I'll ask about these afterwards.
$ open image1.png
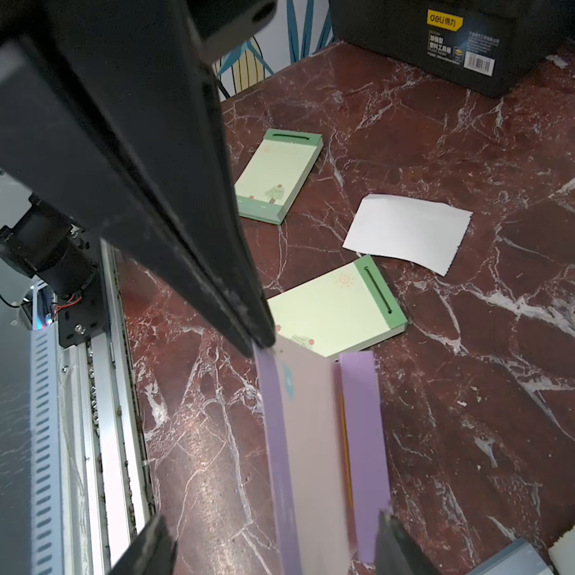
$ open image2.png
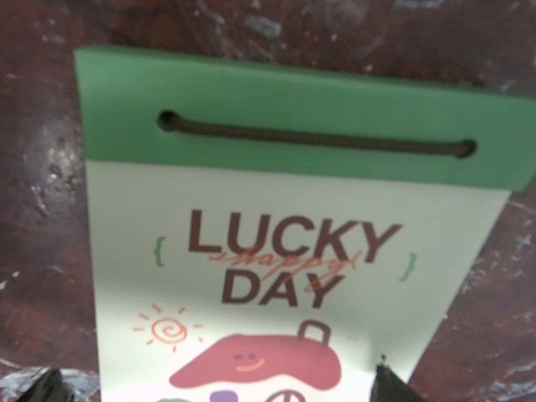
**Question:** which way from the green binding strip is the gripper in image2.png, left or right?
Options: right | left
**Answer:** right

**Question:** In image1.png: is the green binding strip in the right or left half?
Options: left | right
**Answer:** right

